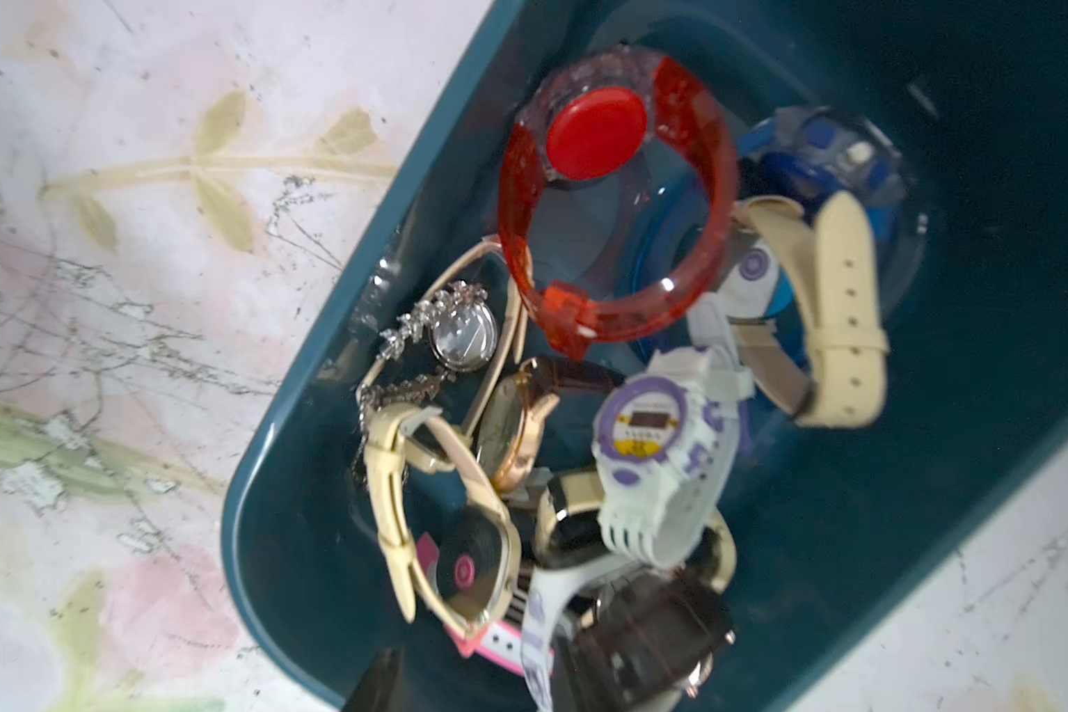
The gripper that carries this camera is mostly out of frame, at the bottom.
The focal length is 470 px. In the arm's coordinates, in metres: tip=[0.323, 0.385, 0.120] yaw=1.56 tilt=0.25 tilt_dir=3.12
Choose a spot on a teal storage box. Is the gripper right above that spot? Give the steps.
Teal storage box: pixel (283, 551)
Going straight down, the gripper lands at: (476, 529)
Gap right in the picture ≈ -0.062 m
Gap up in the picture ≈ -0.004 m
Picture right, in the arm's axes = (cos(yaw), sin(yaw)) = (cos(1.56), sin(1.56)) = (0.011, 1.000)
Picture up, in the arm's axes = (-sin(yaw), cos(yaw)) = (-1.000, 0.011)
Move = gap right × picture right + gap up × picture up = -0.062 × (0.011, 1.000) + (-0.004) × (-1.000, 0.011) = (0.003, -0.062) m
New position = tip + move = (0.323, 0.385) + (0.003, -0.062) = (0.326, 0.323) m
Distance to move = √(0.003² + (-0.062)²) = 0.062 m
Lined up (within 0.02 m)? 0.062 ≥ 0.02, so no
